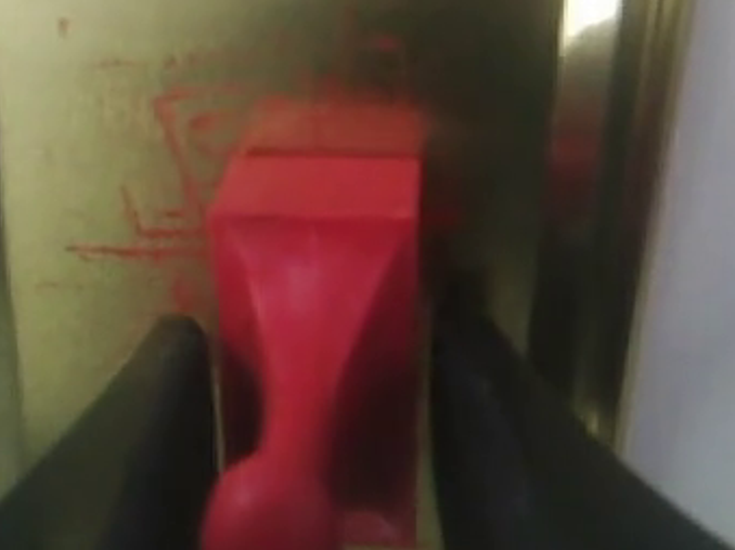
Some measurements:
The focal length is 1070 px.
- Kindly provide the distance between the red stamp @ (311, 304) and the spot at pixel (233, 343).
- 10mm
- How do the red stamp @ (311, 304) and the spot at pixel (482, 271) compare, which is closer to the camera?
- The red stamp @ (311, 304)
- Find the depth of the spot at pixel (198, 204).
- 128mm
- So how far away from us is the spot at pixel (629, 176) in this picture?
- 121mm
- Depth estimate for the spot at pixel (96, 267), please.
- 133mm
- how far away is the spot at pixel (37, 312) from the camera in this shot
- 138mm
